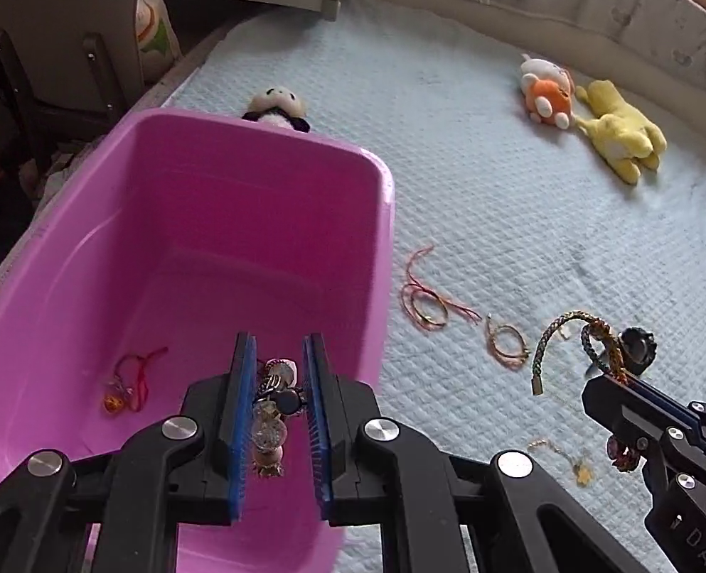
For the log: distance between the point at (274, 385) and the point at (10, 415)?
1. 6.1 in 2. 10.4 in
2.
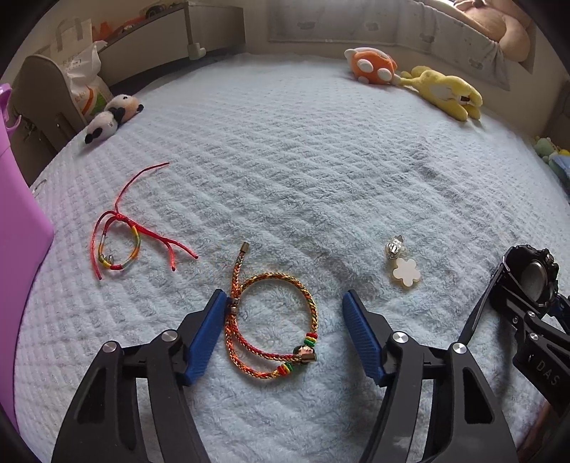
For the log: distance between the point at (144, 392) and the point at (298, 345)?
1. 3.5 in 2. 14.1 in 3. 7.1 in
1.
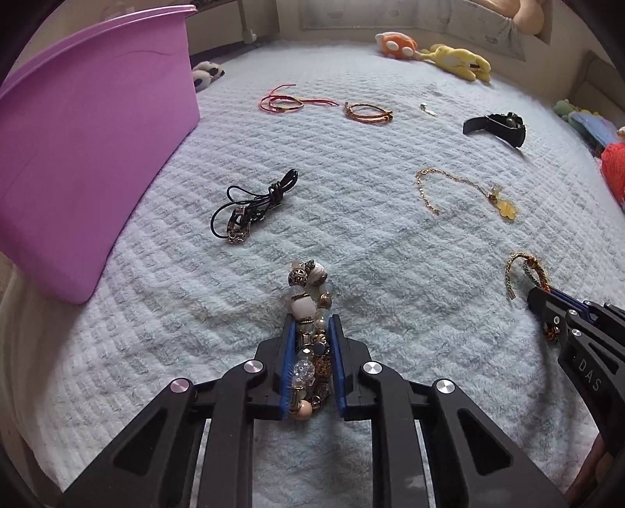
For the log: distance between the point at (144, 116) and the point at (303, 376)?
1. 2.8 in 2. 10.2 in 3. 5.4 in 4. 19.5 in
2.
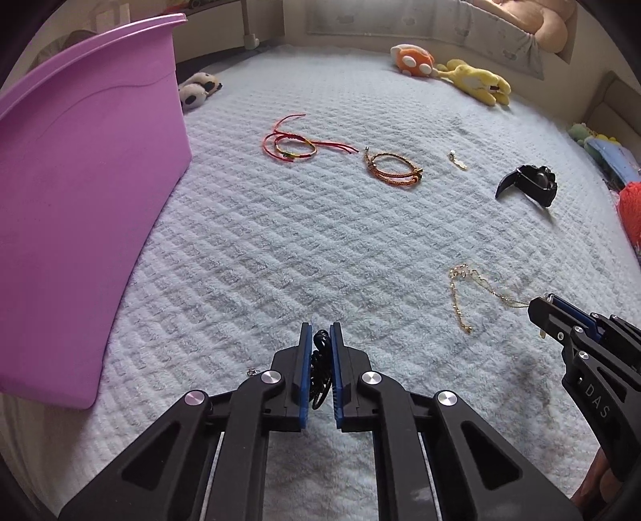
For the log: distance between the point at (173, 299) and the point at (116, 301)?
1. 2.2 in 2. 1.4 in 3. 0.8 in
1.
